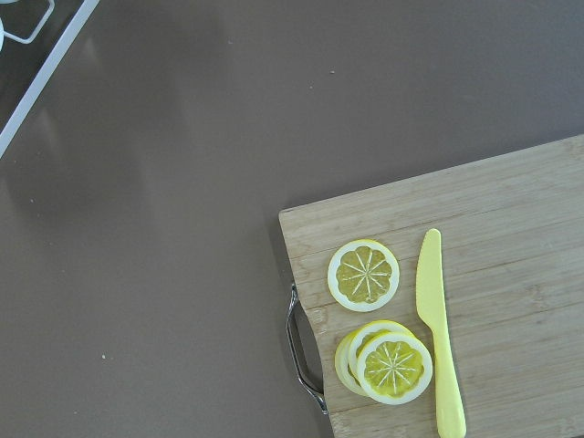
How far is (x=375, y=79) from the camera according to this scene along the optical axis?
358 millimetres

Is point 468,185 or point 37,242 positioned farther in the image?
point 37,242

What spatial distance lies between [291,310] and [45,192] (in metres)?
0.241

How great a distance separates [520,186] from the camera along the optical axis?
339 mm

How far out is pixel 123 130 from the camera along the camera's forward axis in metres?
0.370

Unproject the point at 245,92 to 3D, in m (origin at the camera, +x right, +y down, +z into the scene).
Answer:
(-0.041, -0.111, 0.364)

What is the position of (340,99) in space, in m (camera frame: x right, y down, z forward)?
(0.041, -0.104, 0.360)

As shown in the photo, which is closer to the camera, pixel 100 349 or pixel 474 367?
pixel 474 367

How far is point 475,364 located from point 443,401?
1.55 inches

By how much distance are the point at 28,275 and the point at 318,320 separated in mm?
261

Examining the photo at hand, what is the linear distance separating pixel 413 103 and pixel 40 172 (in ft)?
1.084

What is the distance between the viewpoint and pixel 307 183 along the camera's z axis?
36.4 centimetres

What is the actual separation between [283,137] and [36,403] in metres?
0.328

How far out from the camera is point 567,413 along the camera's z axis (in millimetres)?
342

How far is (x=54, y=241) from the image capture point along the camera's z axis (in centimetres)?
37.7

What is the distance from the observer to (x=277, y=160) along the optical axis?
365mm

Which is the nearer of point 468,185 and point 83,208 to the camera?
point 468,185

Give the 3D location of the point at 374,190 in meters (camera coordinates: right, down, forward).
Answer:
(0.067, -0.025, 0.346)

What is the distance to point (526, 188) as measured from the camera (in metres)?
0.339

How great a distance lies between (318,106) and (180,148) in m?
0.124

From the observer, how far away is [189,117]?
367 millimetres
